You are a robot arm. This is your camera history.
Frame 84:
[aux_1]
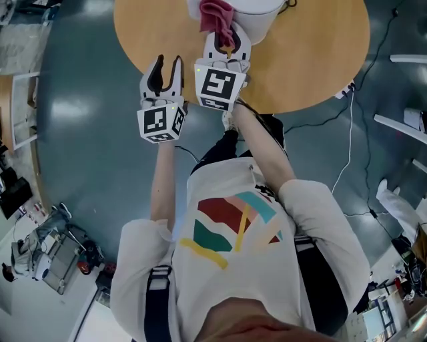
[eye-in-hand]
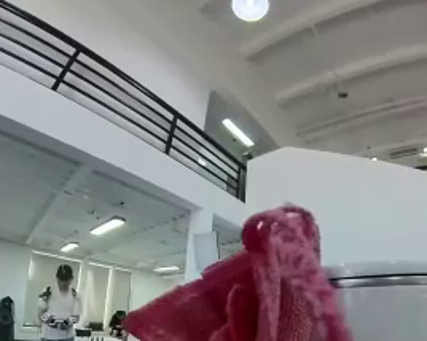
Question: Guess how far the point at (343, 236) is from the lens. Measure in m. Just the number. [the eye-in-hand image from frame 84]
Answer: 2.63

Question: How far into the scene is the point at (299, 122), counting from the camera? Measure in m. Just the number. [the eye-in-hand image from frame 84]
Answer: 6.10

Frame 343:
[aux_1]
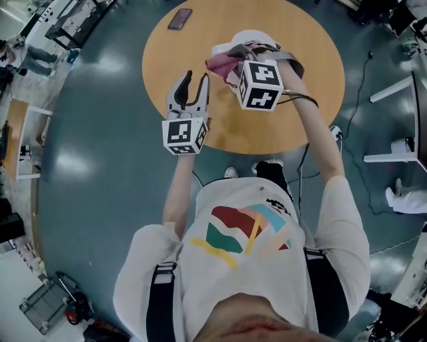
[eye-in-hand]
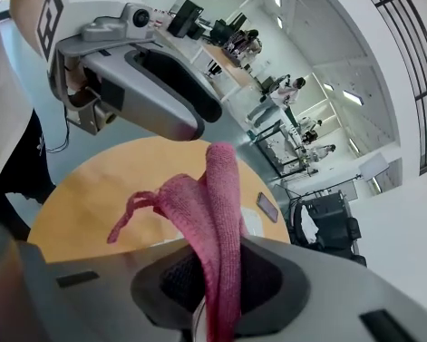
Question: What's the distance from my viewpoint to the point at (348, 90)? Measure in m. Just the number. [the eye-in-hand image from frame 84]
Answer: 5.09

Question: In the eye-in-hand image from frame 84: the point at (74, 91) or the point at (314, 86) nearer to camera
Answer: point at (74, 91)

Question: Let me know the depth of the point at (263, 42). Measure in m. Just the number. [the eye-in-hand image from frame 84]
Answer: 4.89

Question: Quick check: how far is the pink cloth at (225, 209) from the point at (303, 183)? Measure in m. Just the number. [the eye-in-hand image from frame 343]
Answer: 3.08

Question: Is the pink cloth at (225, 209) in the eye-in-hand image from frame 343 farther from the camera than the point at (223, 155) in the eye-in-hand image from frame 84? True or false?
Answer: False

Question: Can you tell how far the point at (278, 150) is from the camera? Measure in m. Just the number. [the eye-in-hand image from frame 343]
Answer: 2.59

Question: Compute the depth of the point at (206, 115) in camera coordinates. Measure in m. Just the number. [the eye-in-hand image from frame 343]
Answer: 0.13

